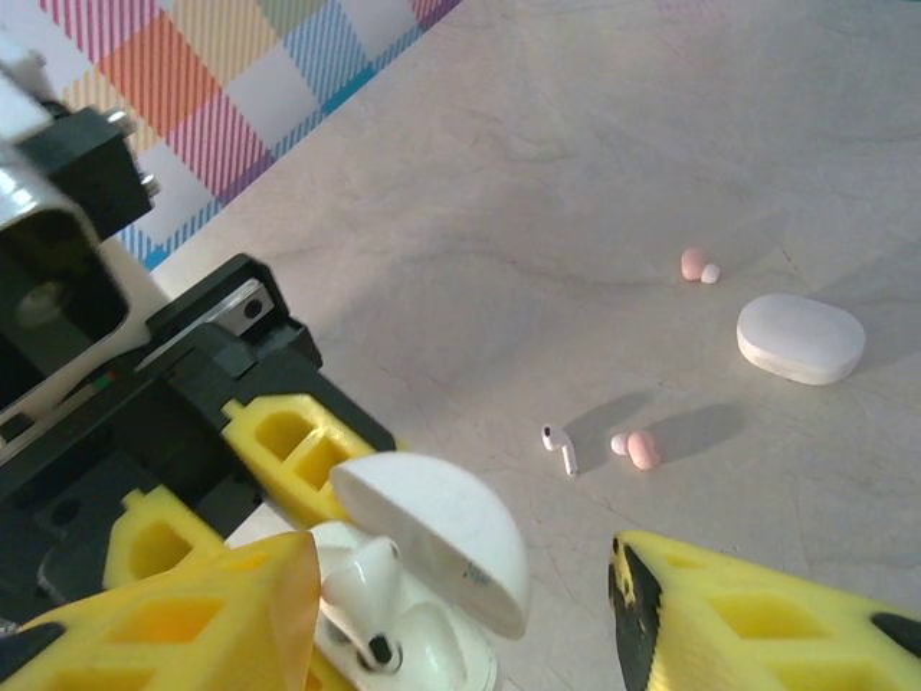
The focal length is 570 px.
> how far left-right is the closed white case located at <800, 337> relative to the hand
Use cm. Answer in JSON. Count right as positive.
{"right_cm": 17.9}
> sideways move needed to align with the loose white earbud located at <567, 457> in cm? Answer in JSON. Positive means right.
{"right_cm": 6.3}
